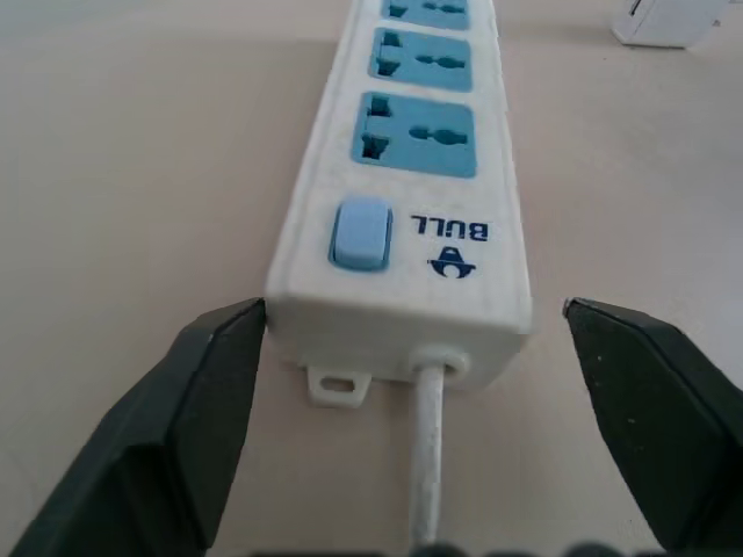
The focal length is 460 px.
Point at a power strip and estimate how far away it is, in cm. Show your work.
Position in the image: (401, 248)
Endpoints: (265, 287), (525, 258)
Size in pixels = √((525 − 265)² + (287 − 258)²) = 262 px
Actual size ≈ 5.7 cm
Depth = focal length × actual size / size in pixels = 460 × 5.7 / 262 = 10.0 cm
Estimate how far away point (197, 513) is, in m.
0.07
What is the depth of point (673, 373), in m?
0.07
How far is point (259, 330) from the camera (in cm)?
9.8
